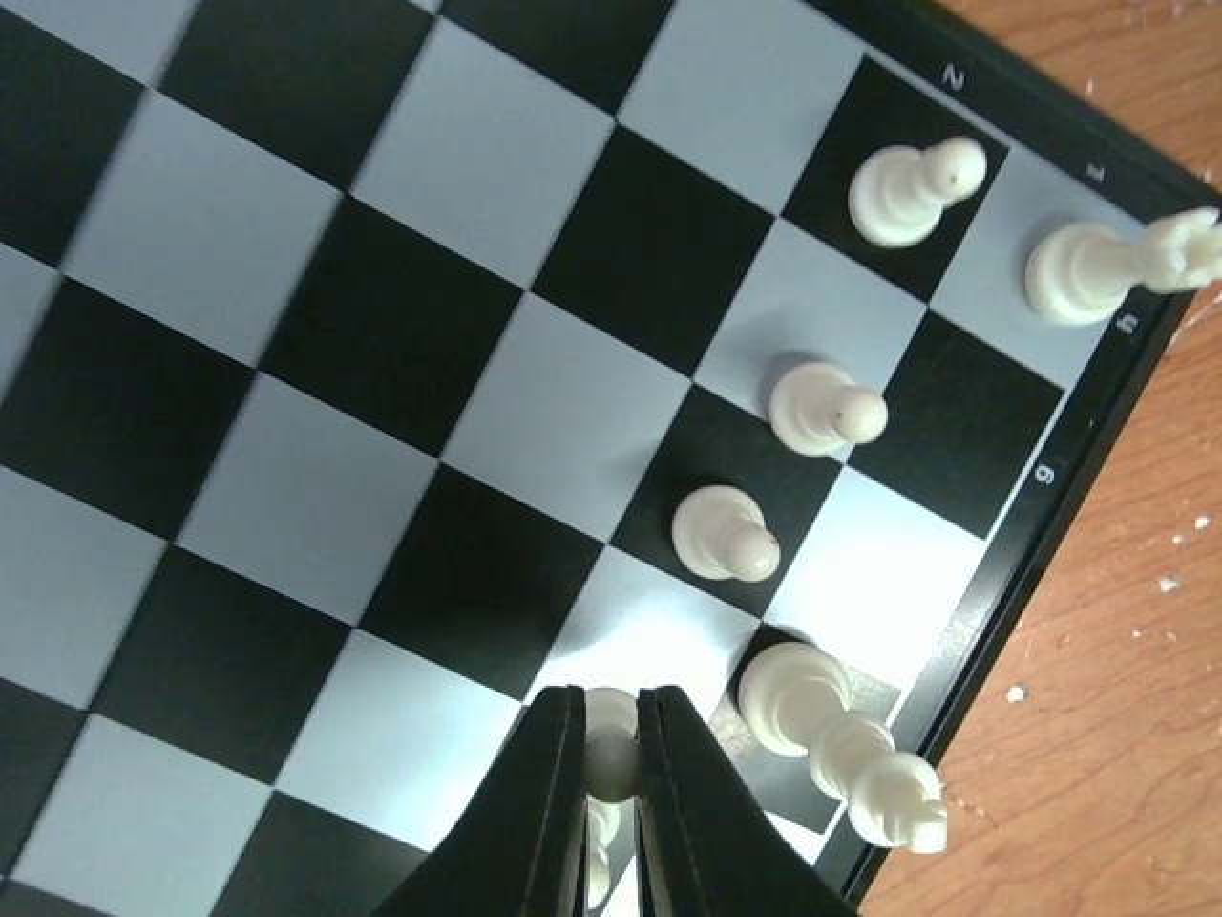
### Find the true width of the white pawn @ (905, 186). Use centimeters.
1.4 cm

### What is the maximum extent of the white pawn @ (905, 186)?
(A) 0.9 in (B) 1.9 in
A

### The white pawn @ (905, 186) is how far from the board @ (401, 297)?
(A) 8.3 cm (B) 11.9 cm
A

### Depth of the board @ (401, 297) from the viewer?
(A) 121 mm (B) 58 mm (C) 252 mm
A

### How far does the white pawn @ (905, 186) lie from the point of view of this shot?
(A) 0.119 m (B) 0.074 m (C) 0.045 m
A

